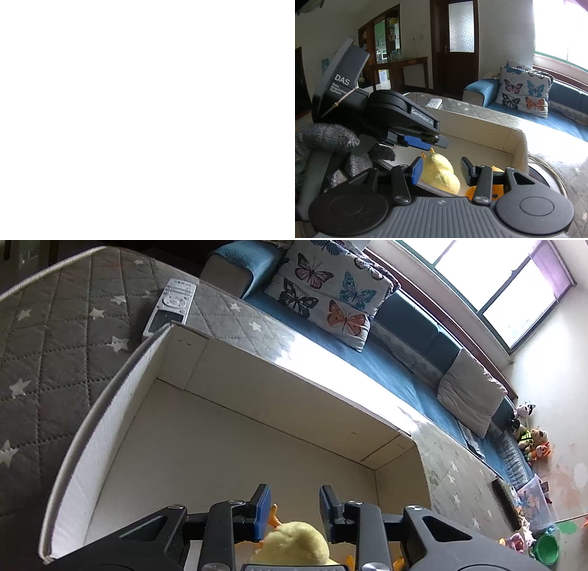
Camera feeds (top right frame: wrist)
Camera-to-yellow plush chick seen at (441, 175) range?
6.9 inches.
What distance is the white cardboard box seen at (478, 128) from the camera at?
12.1 inches.
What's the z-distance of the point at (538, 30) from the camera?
55.9 inches.
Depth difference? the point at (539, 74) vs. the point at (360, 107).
40.3 inches.
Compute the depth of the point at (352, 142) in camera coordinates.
4.2 inches.
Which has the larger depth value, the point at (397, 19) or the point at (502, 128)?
The point at (397, 19).
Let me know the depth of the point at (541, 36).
56.9 inches.
